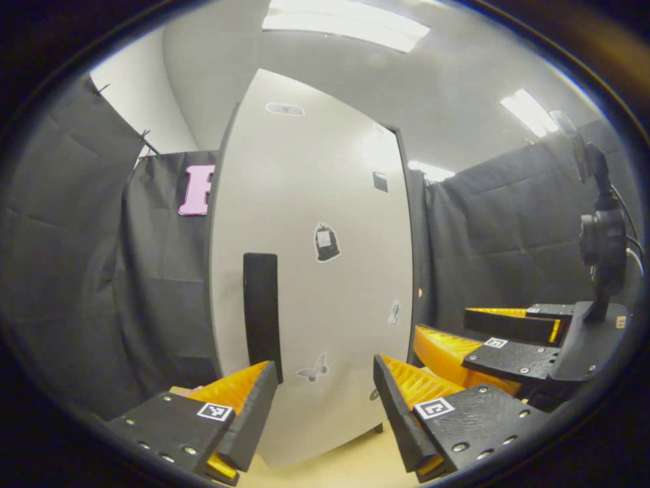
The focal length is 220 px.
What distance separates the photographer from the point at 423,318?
0.978 meters

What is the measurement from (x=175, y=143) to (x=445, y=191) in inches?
110.49

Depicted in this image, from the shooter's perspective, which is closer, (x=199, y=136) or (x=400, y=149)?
(x=400, y=149)

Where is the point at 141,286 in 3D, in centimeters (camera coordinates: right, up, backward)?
(-83.3, -21.7, -70.6)

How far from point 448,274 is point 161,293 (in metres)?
1.445

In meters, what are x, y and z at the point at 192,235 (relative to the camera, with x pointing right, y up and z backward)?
(-0.630, 0.048, -0.898)

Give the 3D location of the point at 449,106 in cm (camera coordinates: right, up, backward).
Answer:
(137.4, 170.5, -160.8)

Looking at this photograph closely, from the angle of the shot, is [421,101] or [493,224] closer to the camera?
[493,224]

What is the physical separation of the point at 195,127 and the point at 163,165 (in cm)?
199.6

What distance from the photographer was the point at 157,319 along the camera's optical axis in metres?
0.696

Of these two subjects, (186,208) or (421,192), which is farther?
(421,192)

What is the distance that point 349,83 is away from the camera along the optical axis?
1527 mm

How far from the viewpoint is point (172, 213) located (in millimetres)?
886

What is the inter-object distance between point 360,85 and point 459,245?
1.861m

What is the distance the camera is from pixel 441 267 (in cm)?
107.2

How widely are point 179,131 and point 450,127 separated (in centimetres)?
331.7

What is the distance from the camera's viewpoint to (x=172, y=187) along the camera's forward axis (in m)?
0.921

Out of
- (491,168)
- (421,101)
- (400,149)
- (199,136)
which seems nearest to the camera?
(400,149)

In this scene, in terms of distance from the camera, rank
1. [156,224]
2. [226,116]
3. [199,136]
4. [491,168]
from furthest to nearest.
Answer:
[199,136] → [226,116] → [491,168] → [156,224]

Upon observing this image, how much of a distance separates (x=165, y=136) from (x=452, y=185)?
277.3 cm

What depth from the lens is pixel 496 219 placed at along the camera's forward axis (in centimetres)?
112.7

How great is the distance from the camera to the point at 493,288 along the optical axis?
0.961 metres

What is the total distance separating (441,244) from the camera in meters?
1.127
